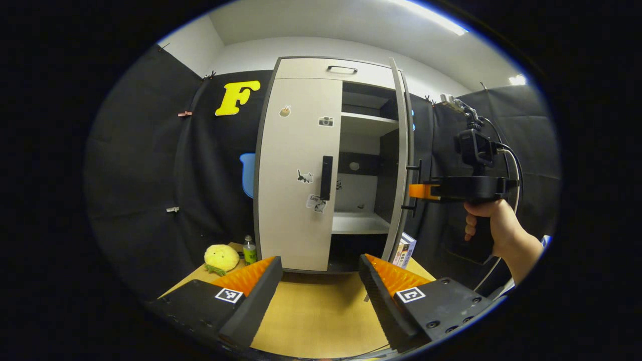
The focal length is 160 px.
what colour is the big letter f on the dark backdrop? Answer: bright yellow
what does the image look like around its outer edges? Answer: it's black around the edges, with the scene showing in a rounded fisheye view.
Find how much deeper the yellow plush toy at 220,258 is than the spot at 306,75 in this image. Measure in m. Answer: 0.115 meters
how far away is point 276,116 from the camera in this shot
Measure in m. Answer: 0.475 meters
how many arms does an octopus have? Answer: eight arms
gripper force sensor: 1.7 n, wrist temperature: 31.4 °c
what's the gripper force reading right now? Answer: 1.7 n
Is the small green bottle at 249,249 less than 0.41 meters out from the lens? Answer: No
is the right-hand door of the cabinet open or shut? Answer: it's open, so you can see the shelves inside.
